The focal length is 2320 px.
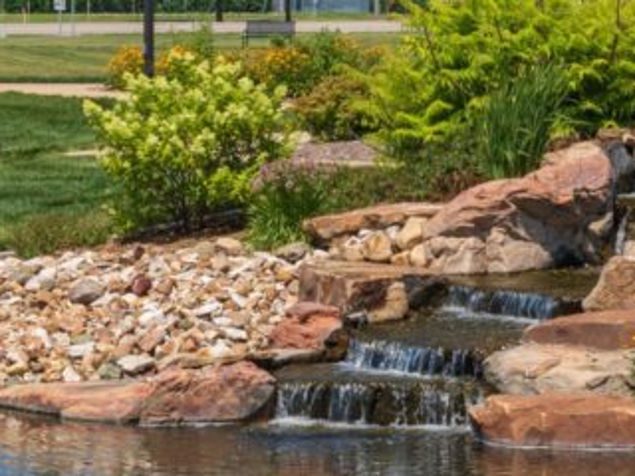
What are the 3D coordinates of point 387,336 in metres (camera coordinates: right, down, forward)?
(0.56, 0.78, 18.52)

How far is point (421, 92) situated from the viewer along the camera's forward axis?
23.5 meters

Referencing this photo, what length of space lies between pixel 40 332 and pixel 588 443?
535 centimetres

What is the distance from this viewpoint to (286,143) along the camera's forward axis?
2263cm

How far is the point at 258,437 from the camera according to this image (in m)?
16.8

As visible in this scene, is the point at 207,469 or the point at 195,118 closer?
the point at 207,469

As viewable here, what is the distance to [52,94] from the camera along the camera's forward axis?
130 ft

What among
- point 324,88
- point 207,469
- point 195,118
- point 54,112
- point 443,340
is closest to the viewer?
point 207,469

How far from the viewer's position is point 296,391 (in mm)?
17430

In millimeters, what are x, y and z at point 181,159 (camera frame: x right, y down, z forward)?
(-1256, -725, 21464)

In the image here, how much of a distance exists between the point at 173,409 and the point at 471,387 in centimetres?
222

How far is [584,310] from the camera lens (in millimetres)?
18786

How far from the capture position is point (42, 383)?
719 inches

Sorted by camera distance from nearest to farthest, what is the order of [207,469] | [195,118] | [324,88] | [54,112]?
[207,469]
[195,118]
[324,88]
[54,112]

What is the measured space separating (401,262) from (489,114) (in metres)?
2.45

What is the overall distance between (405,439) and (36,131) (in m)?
16.9

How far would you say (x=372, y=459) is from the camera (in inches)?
623

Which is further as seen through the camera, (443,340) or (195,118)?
(195,118)

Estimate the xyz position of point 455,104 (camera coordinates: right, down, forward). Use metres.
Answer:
(1.40, -1.36, 23.46)

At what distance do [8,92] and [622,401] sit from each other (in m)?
24.4

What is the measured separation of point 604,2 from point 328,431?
324 inches

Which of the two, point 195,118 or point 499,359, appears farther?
point 195,118

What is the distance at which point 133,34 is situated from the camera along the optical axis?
63570 millimetres
